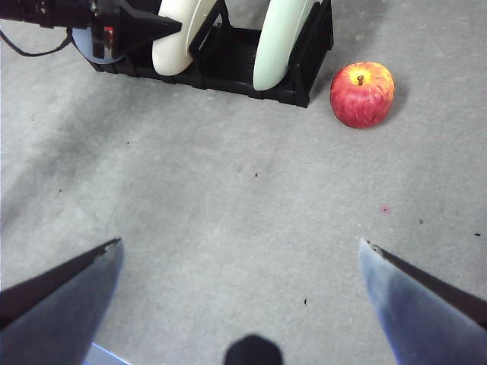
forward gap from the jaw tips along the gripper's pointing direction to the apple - 27 cm.
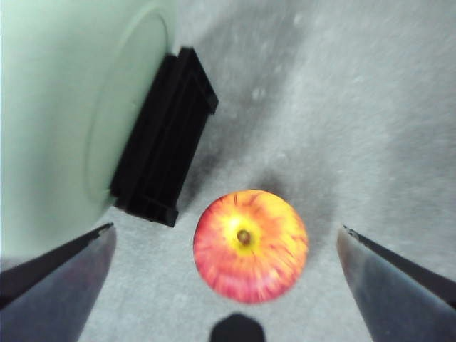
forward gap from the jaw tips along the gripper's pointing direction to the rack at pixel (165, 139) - 10 cm.
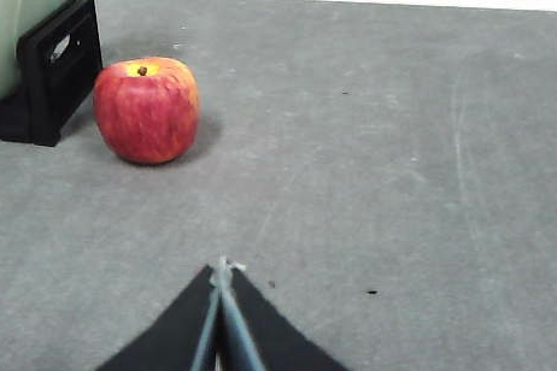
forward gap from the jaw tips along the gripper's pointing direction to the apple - 22 cm.
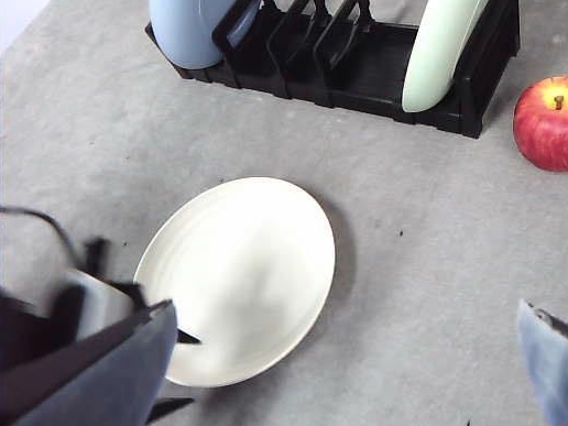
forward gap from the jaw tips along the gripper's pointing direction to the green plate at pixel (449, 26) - 25 cm.
